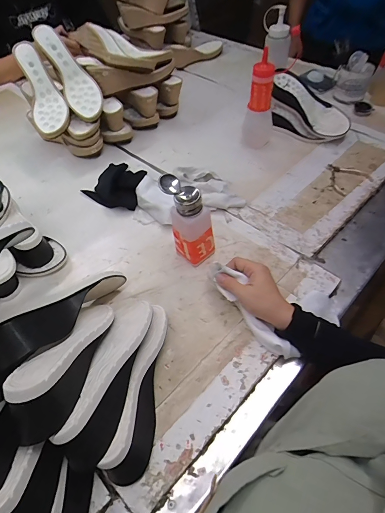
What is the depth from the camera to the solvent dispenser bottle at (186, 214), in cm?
51.2
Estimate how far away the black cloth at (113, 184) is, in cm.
68.7
